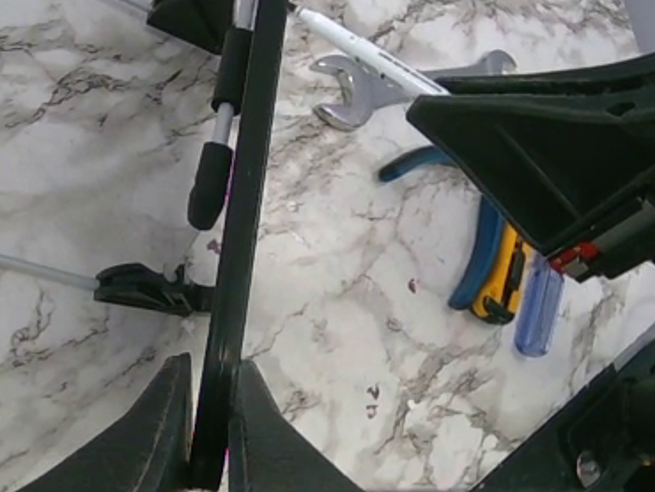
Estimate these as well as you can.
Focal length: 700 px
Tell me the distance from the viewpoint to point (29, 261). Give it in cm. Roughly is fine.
Around 29cm
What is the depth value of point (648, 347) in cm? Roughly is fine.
Around 65cm
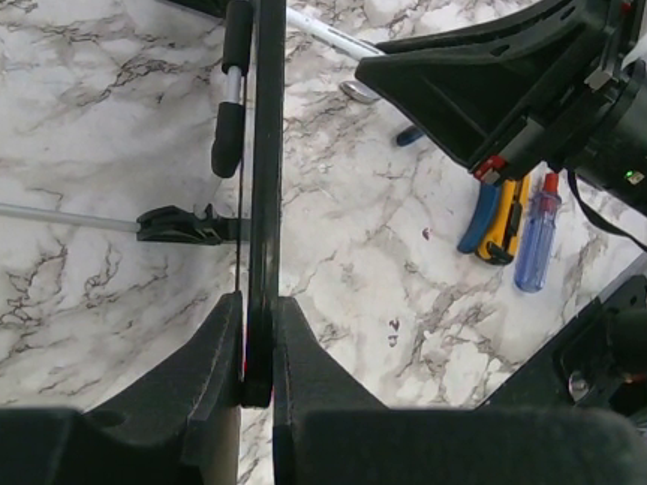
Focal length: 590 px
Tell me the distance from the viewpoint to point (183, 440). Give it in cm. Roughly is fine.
Around 6cm
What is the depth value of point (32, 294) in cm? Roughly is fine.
Around 28cm
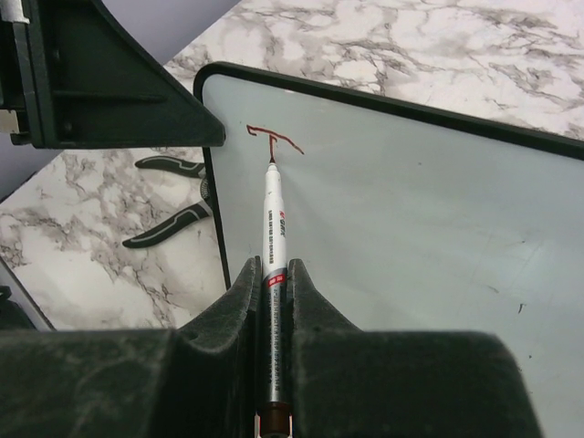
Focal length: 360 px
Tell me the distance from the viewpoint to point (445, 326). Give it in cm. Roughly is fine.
Around 20cm
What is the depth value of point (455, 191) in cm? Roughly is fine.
Around 15cm
